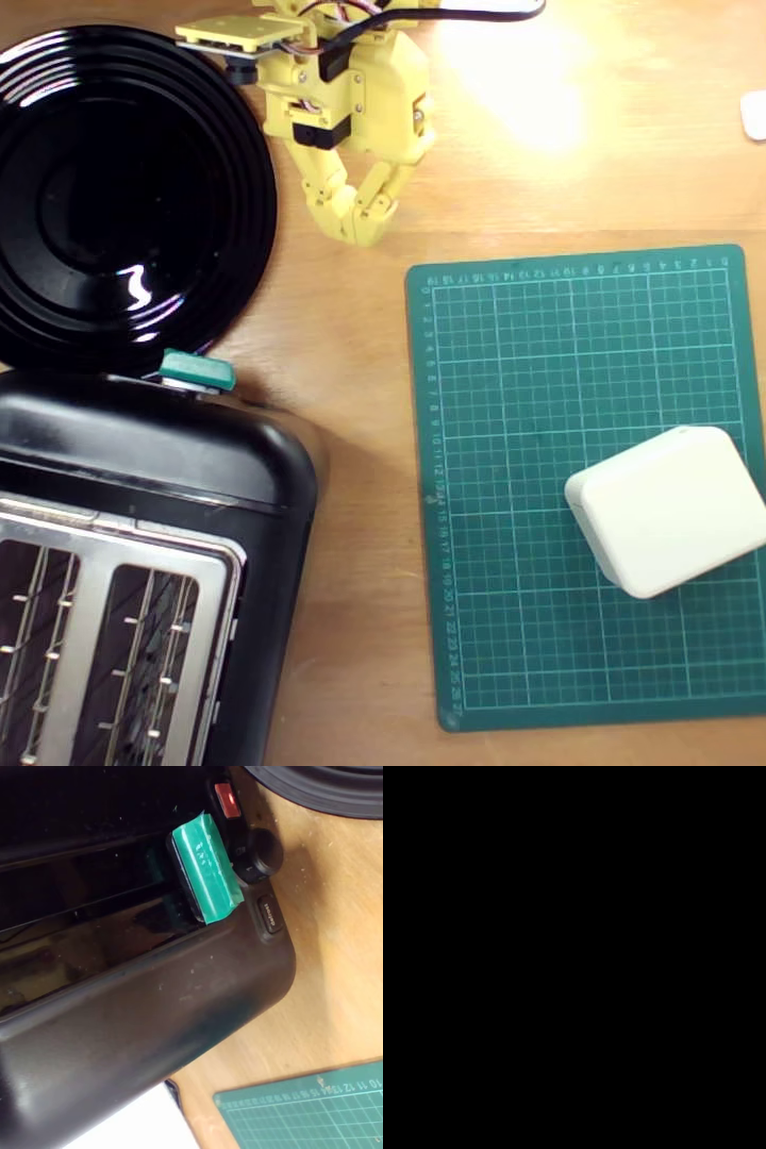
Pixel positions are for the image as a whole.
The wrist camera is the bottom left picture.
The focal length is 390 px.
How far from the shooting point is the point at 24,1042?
17.8 cm

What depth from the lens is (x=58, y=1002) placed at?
186 millimetres

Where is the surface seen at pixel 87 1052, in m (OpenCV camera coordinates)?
(-0.051, 0.046, 0.194)

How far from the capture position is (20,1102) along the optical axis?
0.178 meters

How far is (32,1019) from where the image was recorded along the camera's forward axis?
7.08 inches

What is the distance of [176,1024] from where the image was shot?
22.6cm

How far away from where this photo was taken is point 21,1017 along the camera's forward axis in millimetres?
178

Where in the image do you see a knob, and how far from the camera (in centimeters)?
[263,856], 26.1 centimeters

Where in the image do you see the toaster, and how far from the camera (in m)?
(102, 1021), 0.198 m

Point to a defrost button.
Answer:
(270,914)

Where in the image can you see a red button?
(227, 799)

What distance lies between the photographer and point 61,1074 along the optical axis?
187mm

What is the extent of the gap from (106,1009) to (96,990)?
1.1cm

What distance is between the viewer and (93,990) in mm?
196

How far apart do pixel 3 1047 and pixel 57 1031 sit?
2.3 cm

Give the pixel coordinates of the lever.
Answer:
(206,869)

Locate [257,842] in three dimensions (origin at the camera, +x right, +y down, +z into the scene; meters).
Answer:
(0.043, -0.076, 0.262)
